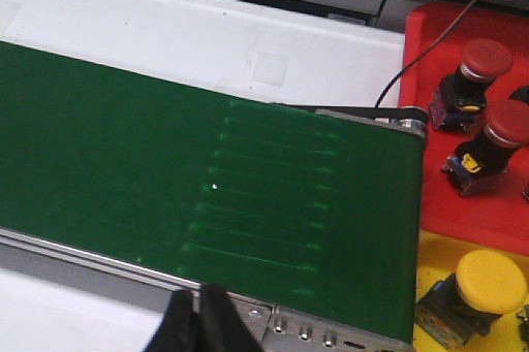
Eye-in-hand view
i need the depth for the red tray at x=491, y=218 Depth: 397 mm.
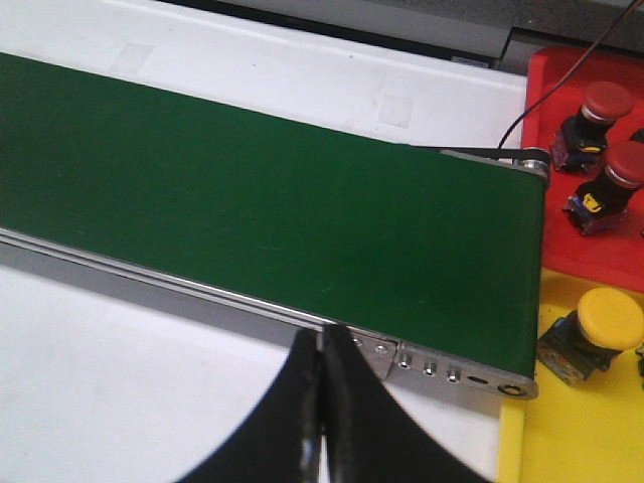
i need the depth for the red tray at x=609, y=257 Depth: 397 mm.
